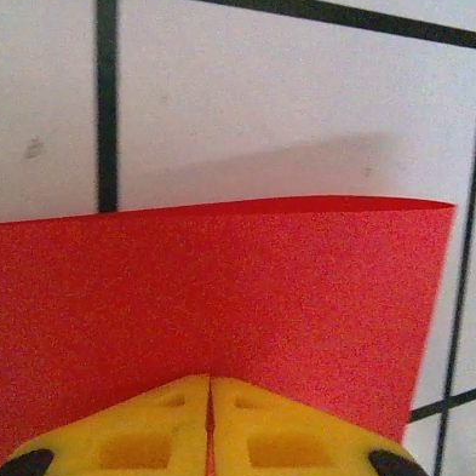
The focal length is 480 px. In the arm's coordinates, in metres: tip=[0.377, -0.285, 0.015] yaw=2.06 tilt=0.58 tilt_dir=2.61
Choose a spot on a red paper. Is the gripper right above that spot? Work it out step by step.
Red paper: pixel (299, 297)
Where the gripper would land: (198, 388)
Gap right in the picture ~ 0.017 m
Gap up in the picture ~ 0.019 m
Picture right, in the arm's axes = (cos(yaw), sin(yaw)) = (cos(2.06), sin(2.06)) = (-0.470, 0.883)
Picture up, in the arm's axes = (-sin(yaw), cos(yaw)) = (-0.883, -0.470)
Move = gap right * picture right + gap up * picture up = 0.017 * (-0.470, 0.883) + 0.019 * (-0.883, -0.470) = (-0.025, 0.006) m
Goal = tip + move = (0.377, -0.285) + (-0.025, 0.006) = (0.352, -0.279) m
Distance to move = sqrt((-0.025)**2 + 0.006**2) = 0.026 m
Lined up (within 0.02 m)? 0.026 >= 0.02, so no
